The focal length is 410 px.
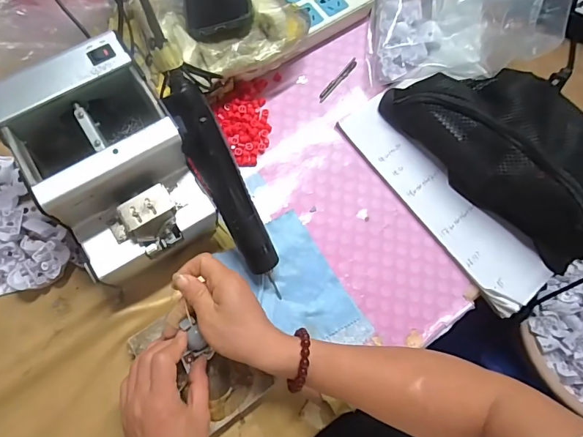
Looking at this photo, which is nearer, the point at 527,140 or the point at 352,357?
the point at 352,357

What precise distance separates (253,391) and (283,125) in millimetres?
307

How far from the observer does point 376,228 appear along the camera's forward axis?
19.62 inches

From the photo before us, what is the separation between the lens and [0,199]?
418 mm

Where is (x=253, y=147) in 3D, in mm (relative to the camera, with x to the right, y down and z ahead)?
(-49, -87, 496)

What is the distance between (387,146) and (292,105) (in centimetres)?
13.1

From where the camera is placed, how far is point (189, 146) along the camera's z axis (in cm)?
36.4

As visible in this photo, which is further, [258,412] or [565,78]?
[565,78]

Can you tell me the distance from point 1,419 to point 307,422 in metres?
0.297

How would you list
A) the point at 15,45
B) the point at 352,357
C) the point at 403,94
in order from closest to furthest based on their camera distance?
1. the point at 352,357
2. the point at 15,45
3. the point at 403,94

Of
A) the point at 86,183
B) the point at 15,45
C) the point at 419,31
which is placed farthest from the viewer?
the point at 419,31

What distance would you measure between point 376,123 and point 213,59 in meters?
0.222

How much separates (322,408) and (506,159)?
32.9 centimetres

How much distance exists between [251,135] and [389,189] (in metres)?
0.180

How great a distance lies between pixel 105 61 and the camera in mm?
342

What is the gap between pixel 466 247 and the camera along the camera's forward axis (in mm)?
506

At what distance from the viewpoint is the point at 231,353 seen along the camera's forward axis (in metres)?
0.343

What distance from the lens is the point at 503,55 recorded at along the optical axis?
1.713 ft

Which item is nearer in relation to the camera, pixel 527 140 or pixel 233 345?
pixel 233 345

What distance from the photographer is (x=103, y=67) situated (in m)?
0.340

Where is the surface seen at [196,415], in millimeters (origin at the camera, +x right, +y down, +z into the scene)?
(-81, 163, 349)

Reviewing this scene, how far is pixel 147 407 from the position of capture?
1.071 feet

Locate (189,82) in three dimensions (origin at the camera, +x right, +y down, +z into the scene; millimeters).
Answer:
(-92, -121, 353)
